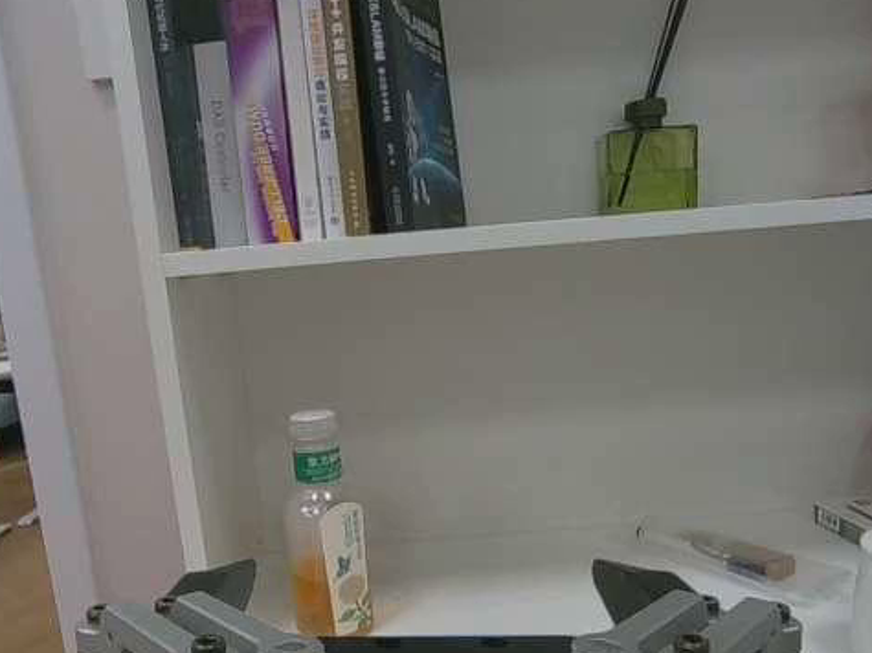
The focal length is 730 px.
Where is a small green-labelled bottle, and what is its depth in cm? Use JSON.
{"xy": [665, 164], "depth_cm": 72.5}
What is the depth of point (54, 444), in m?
0.830
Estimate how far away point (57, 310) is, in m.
0.801
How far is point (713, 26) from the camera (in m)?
0.738
